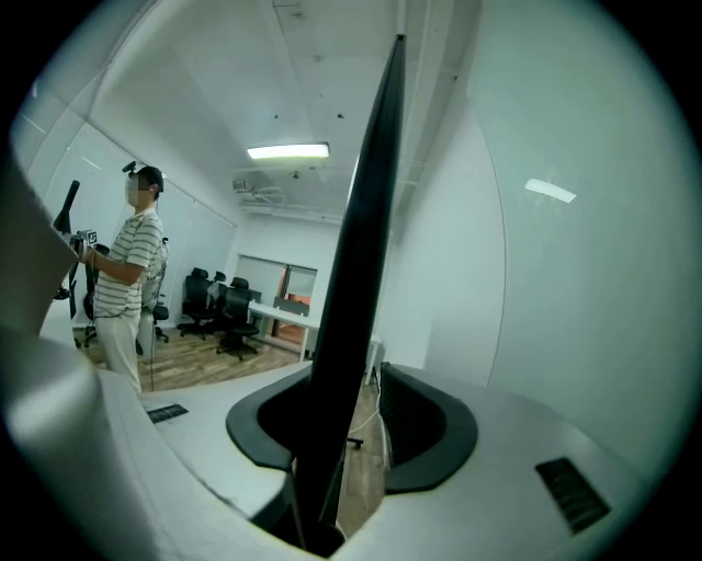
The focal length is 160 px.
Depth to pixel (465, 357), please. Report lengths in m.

0.69

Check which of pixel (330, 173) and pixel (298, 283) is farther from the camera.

pixel (298, 283)

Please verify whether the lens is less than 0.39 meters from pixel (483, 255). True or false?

False.

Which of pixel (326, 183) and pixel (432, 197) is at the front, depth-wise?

pixel (432, 197)

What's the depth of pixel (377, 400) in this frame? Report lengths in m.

1.84

